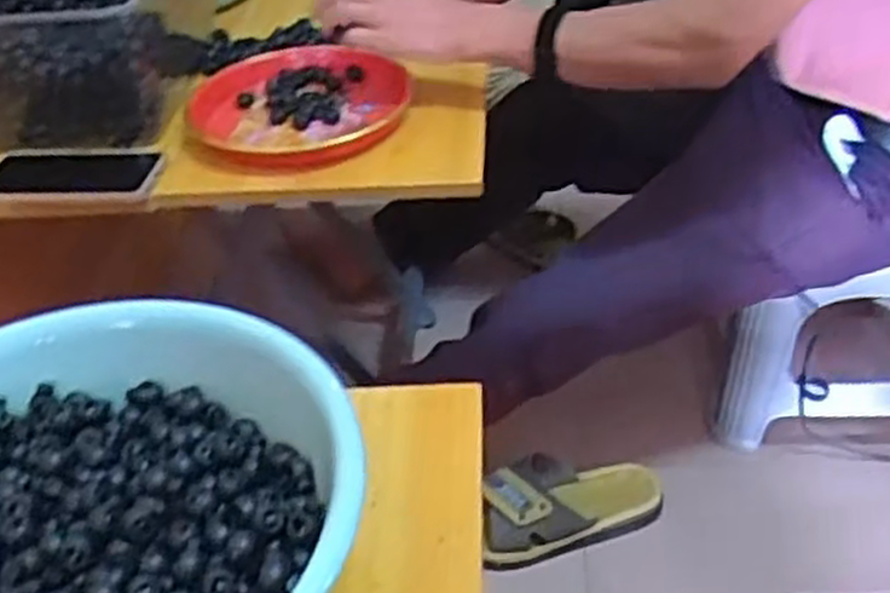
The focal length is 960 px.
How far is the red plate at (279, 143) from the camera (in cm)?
92.5
